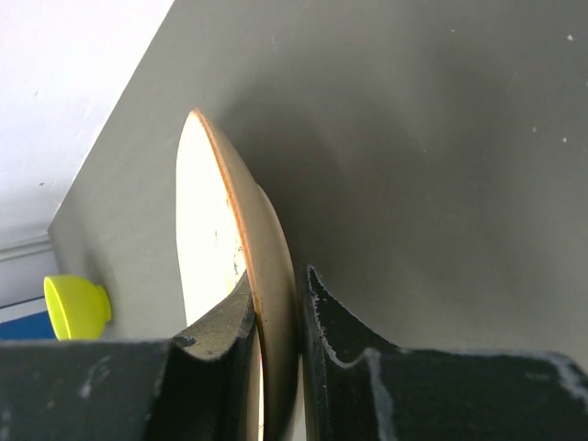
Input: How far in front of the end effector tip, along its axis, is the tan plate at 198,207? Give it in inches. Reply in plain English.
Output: Depth-wise, along the approach, the tan plate at 198,207 lies in front of the fingers by 2.9 inches.
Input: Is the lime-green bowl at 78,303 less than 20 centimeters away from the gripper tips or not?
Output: No.
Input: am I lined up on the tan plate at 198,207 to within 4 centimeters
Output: No.
